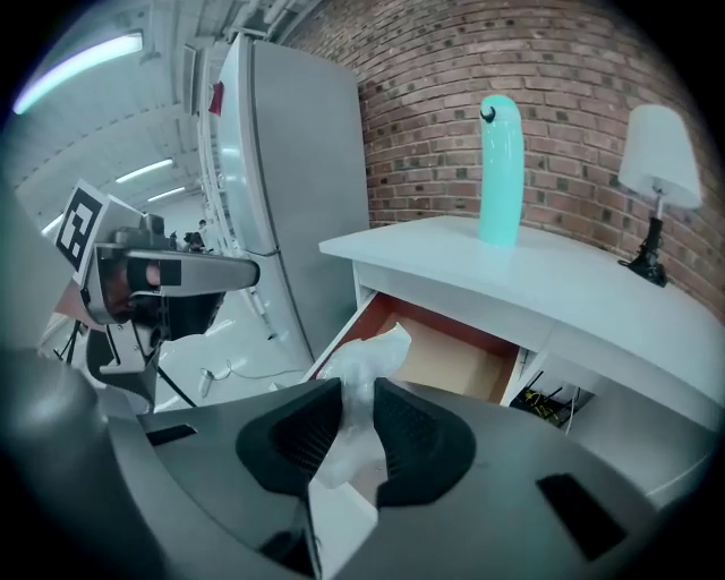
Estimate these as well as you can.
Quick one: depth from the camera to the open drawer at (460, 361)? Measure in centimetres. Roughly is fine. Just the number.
30
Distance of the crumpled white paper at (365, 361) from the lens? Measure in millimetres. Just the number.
119
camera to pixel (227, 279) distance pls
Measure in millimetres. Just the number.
112
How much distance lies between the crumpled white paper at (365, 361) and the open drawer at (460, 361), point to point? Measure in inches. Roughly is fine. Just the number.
11
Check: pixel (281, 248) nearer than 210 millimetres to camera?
No.
